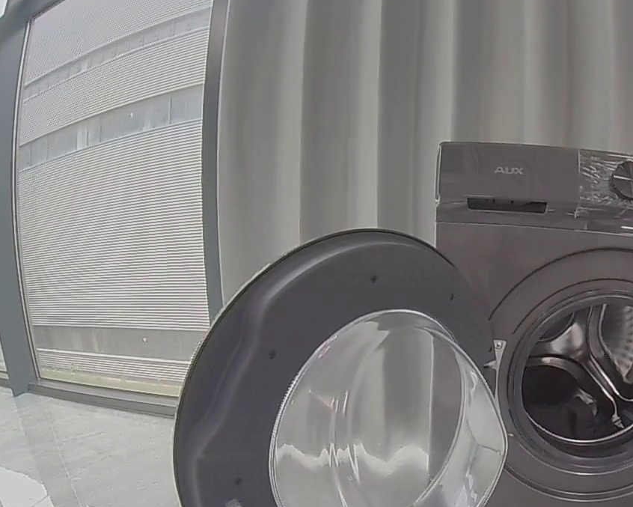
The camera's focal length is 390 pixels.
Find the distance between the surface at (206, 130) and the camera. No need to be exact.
Approx. 126 centimetres
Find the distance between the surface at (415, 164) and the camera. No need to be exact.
Approx. 100 centimetres
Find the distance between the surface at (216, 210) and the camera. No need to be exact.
Approx. 124 centimetres
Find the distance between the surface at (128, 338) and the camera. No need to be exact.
Approx. 172 centimetres
